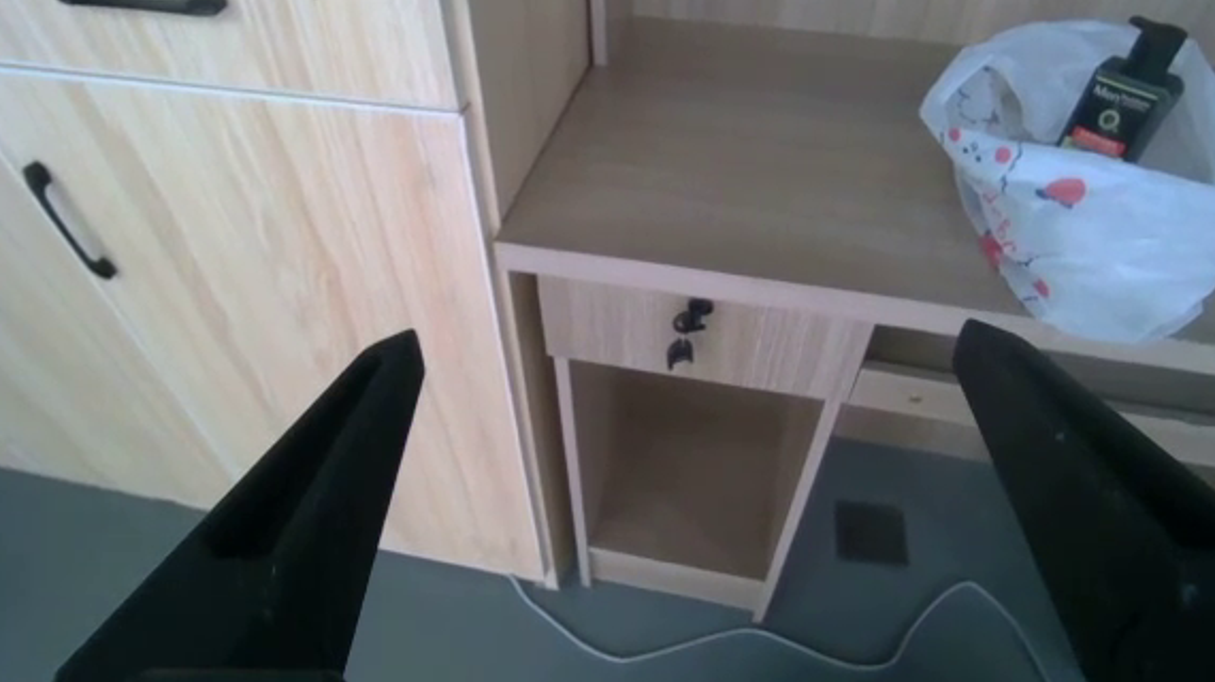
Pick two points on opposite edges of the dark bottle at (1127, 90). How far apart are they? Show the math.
Real size ≈ 6.1 cm
Edges: (1096, 70), (1165, 116)
Apparent size = sqrt((1165 - 1096)^2 + (116 - 70)^2) = 83 px
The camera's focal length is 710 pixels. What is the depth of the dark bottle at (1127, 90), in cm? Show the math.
Distance = focal length * real size / apparent size = 710 * 6.1 / 83 = 52.2 cm
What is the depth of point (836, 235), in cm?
54.1
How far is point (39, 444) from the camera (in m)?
0.929
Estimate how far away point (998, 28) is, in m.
0.715
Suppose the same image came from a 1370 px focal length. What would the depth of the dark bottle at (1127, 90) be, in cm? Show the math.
Distance = focal length * real size / apparent size = 1370 * 6.1 / 83 = 100.7 cm
